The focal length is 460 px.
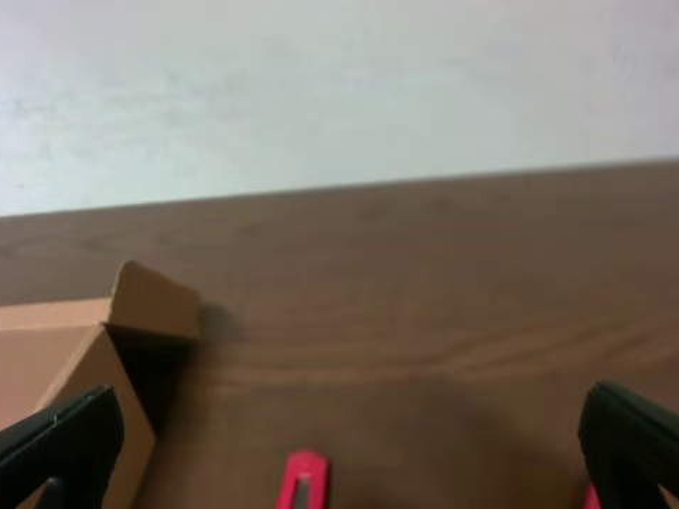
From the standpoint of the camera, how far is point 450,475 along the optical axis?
260 mm

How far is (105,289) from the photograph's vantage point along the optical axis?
456 millimetres

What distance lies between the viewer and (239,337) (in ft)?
1.242

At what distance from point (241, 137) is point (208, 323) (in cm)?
26.5

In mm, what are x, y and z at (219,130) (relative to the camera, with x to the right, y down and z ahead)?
(-147, -152, 562)

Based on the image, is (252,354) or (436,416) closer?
(436,416)

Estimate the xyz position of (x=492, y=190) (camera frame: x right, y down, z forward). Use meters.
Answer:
(0.191, -0.080, 0.571)

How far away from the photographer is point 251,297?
0.424 meters

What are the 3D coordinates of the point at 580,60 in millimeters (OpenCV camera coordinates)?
(278, -224, 526)

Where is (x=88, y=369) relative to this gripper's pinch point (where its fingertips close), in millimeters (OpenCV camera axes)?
(-126, 24, 134)

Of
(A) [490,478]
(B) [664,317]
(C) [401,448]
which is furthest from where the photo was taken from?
(B) [664,317]

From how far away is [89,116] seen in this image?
0.554 m

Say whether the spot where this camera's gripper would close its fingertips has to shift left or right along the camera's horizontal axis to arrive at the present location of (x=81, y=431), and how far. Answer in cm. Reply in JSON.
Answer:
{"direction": "left", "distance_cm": 4.7}

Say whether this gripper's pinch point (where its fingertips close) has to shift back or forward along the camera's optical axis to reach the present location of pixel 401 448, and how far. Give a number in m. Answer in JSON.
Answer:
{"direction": "forward", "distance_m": 0.182}

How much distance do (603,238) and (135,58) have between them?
1.778ft

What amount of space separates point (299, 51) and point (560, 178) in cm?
35.9

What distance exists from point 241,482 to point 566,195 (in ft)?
1.539

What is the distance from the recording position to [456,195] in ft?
1.855

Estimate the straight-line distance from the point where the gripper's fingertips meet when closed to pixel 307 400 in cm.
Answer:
23.1

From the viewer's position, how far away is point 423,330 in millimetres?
366

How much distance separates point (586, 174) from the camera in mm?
583

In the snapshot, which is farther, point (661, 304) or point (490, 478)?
point (661, 304)

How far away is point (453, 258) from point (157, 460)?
1.002ft

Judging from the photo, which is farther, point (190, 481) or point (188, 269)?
point (188, 269)

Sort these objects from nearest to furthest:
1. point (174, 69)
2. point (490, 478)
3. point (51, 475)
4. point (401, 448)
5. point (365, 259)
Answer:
1. point (51, 475)
2. point (490, 478)
3. point (401, 448)
4. point (365, 259)
5. point (174, 69)

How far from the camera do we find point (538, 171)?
600mm

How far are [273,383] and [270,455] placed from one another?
0.059 metres
